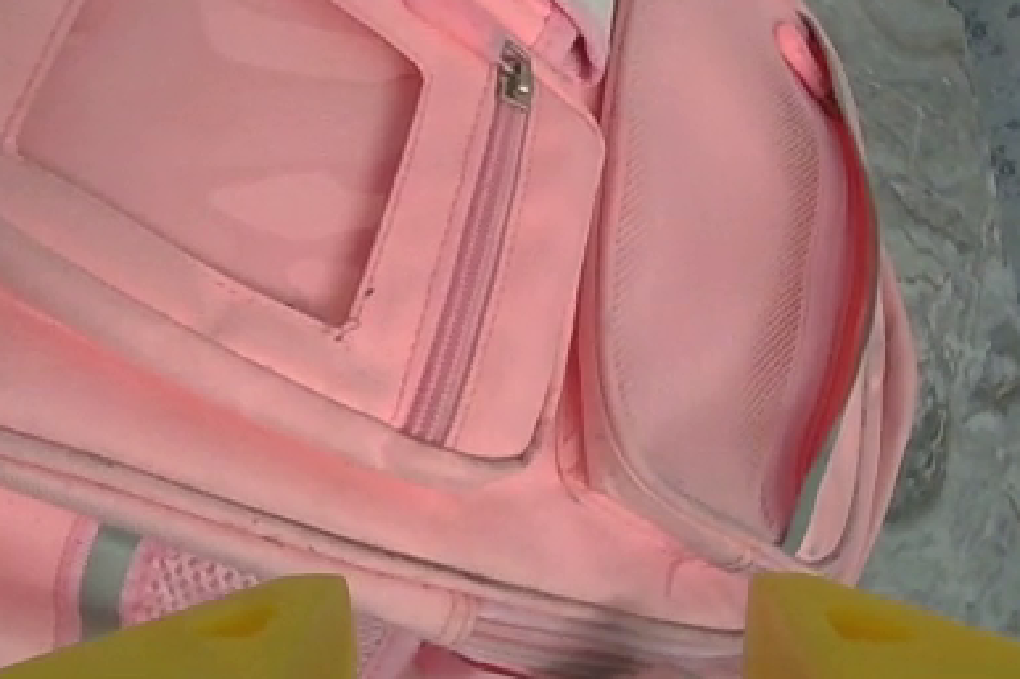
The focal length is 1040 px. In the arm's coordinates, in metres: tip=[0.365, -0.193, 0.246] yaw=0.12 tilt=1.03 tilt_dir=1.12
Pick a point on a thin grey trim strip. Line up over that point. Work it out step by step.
Thin grey trim strip: pixel (112, 556)
Where the gripper would land: (27, 626)
Offset right in the picture ≈ 0.014 m
Offset up in the picture ≈ 0.013 m
Picture right, in the arm's axes = (cos(yaw), sin(yaw)) = (cos(0.12), sin(0.12)) = (0.993, 0.120)
Picture up, in the arm's axes = (-sin(yaw), cos(yaw)) = (-0.120, 0.993)
Move = offset right * picture right + offset up * picture up = 0.014 * (0.993, 0.120) + 0.013 * (-0.120, 0.993) = (0.012, 0.015) m
Goal = tip + move = (0.365, -0.193) + (0.012, 0.015) = (0.377, -0.178) m
Distance to move = sqrt(0.012^2 + 0.015^2) = 0.019 m
Lined up before the move (within 0.02 m)? 0.019 < 0.02, so yes
